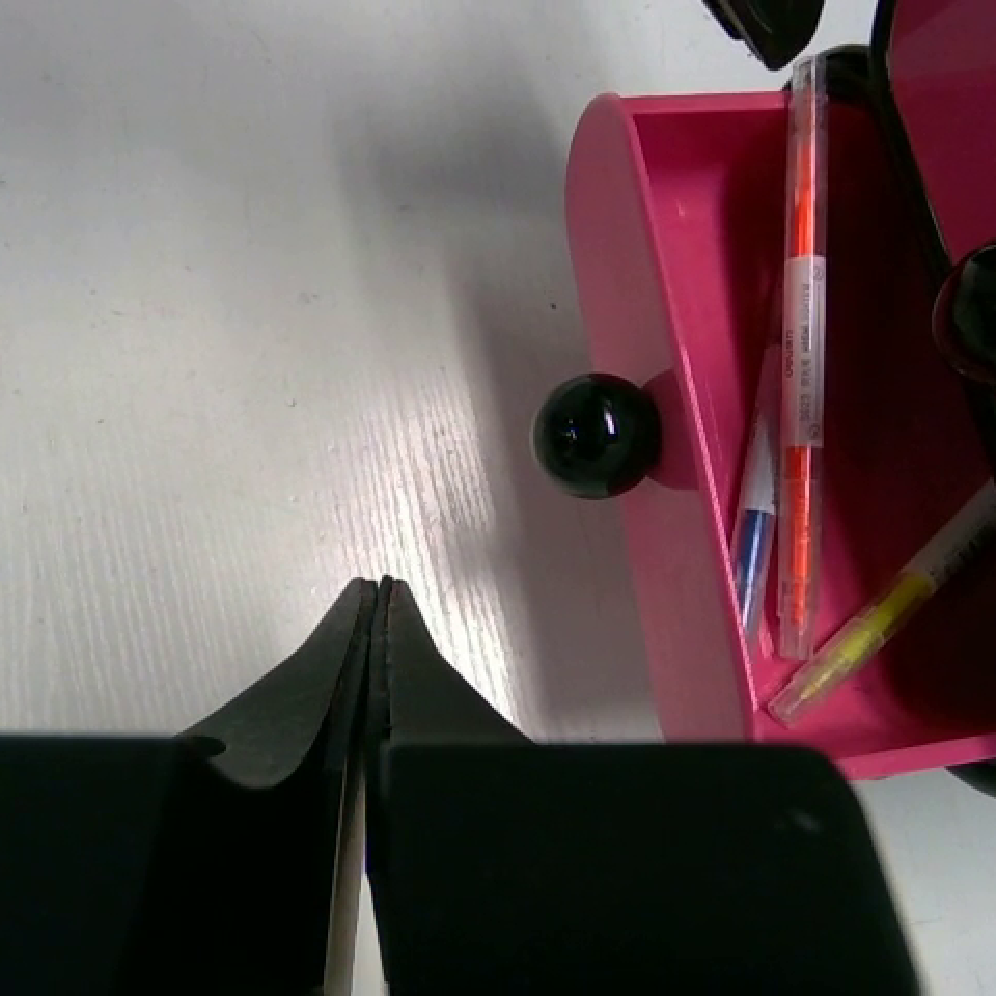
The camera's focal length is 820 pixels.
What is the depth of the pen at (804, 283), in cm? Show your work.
True size ≈ 15.5 cm
Edge pixels: (797, 658), (809, 59)
Size in pixels = √((809 − 797)² + (658 − 59)²) = 599 px
Distance = focal length × true size / size in pixels = 820 × 15.5 / 599 = 21.2 cm
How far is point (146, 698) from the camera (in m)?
0.261
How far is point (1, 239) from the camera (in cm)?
29.1
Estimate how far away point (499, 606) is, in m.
0.280
